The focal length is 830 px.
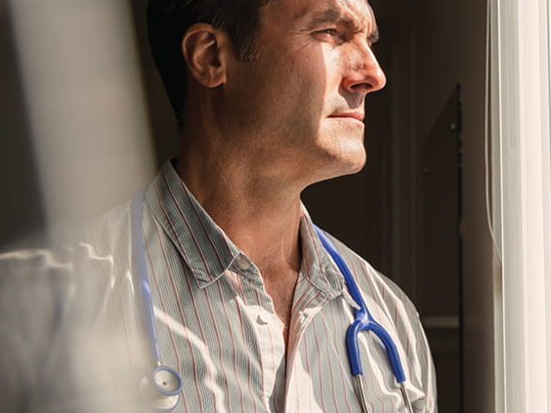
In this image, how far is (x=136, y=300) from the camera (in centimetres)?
89

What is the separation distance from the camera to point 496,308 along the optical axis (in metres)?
0.79

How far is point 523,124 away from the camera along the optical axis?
0.65 meters

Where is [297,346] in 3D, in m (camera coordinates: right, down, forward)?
(0.02, 0.15, 0.91)

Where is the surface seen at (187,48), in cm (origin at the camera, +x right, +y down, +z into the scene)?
(-11, -19, 101)

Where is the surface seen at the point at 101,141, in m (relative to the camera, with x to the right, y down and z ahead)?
(-0.45, -0.17, 2.21)

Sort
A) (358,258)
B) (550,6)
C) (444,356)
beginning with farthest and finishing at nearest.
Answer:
(444,356) > (358,258) > (550,6)

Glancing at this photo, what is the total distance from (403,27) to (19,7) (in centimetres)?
109

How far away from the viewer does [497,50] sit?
2.40 feet

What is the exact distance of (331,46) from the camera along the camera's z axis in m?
0.93

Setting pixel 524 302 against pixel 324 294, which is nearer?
pixel 524 302

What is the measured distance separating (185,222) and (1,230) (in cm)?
153

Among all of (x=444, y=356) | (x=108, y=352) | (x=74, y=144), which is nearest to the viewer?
(x=108, y=352)

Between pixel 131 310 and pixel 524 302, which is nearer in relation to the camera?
pixel 524 302

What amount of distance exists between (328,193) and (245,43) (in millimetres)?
1219

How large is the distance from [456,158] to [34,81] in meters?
1.45

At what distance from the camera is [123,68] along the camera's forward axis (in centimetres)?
229

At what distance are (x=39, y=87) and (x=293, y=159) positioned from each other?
1533mm

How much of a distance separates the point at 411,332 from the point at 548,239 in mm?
481

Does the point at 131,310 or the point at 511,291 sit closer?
the point at 511,291

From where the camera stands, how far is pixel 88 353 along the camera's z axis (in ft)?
2.82

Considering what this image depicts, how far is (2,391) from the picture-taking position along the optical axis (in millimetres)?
867

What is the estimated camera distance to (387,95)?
218cm
